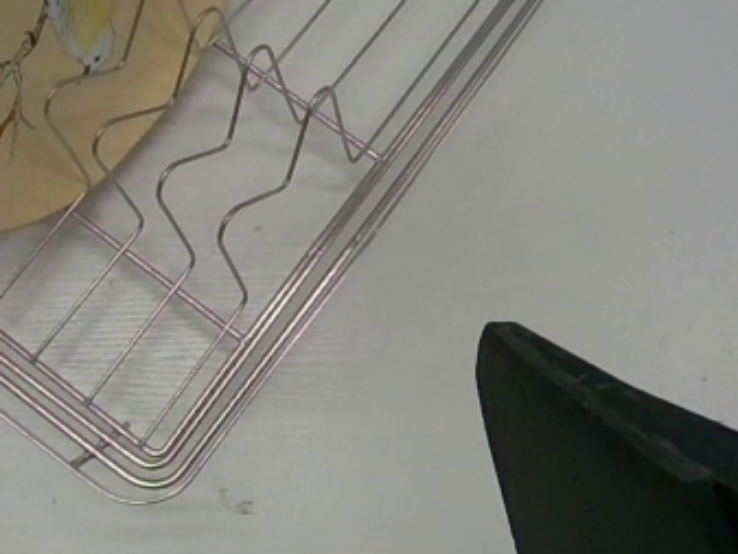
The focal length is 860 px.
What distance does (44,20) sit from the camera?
300mm

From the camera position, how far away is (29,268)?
0.383 m

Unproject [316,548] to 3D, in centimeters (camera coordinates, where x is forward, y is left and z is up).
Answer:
(39.0, 2.4, -12.2)

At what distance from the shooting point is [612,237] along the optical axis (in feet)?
1.474

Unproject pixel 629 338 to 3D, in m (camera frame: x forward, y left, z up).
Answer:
(0.440, -0.126, -0.029)

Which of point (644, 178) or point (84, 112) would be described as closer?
point (84, 112)

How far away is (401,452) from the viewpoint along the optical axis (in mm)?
406

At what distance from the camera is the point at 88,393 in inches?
14.95

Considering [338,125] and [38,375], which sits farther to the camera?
[338,125]

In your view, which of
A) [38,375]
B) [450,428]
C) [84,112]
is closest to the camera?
[84,112]

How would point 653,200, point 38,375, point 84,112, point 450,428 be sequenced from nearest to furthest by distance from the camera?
point 84,112, point 38,375, point 450,428, point 653,200

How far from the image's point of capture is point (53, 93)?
31.2cm

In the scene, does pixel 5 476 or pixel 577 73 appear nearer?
pixel 5 476

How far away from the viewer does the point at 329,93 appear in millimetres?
428

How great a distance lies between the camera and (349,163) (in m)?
0.429

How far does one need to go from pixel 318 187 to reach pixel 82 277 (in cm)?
12.3

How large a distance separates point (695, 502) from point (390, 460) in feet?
1.081

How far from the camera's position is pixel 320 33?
43.8 centimetres

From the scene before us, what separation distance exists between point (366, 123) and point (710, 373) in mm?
209

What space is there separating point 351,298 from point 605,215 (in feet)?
0.456

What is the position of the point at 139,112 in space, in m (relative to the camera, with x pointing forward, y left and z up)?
(0.374, 0.104, 0.074)

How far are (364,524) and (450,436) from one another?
57 millimetres

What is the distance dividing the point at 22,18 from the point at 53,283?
13.7cm
